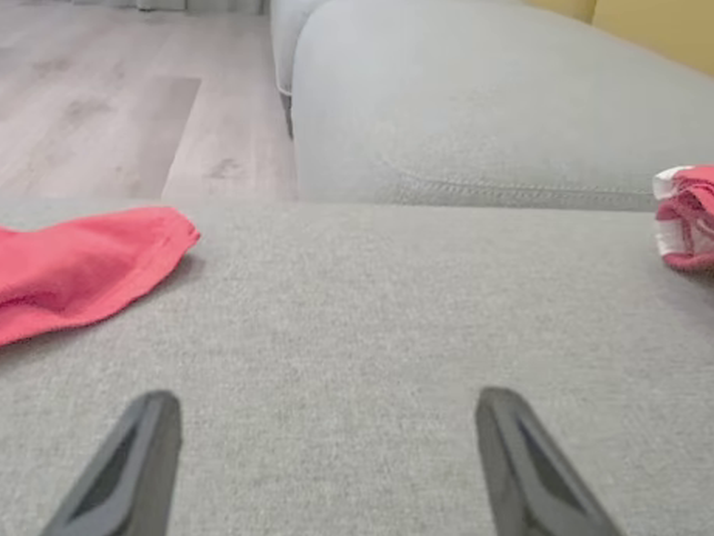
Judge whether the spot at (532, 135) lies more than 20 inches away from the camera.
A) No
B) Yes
B)
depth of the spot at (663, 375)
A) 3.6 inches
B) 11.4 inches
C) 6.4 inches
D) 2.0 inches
B)
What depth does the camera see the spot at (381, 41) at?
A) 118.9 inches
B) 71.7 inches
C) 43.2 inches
C)
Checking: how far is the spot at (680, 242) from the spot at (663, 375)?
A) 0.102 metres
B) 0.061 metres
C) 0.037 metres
A)
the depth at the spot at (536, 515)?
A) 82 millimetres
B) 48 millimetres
A)
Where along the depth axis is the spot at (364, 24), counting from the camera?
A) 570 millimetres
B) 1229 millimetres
B)
